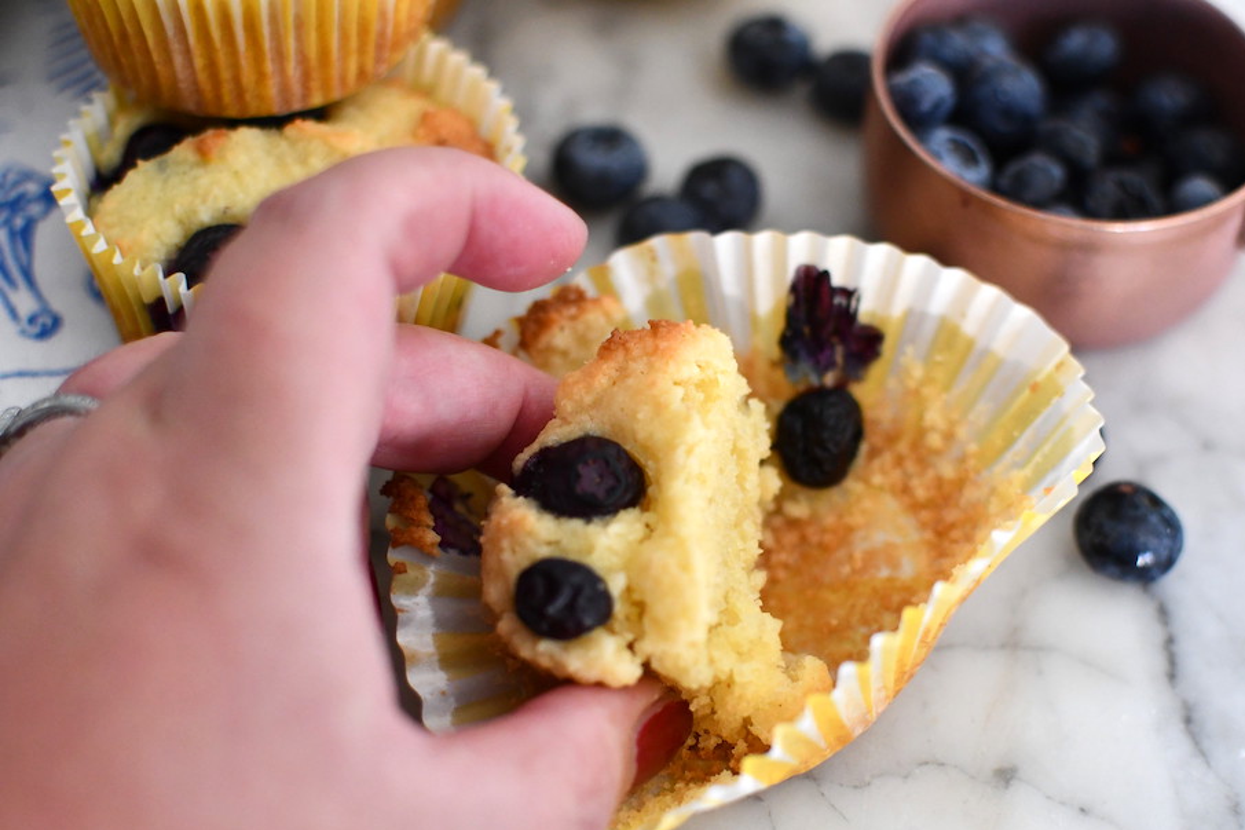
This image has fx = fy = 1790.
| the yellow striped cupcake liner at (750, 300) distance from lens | 252 millimeters |
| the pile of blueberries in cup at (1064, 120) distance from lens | 285 millimeters |
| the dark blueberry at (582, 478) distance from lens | 201 millimeters |
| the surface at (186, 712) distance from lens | 161 millimeters |
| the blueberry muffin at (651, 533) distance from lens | 204 millimeters |
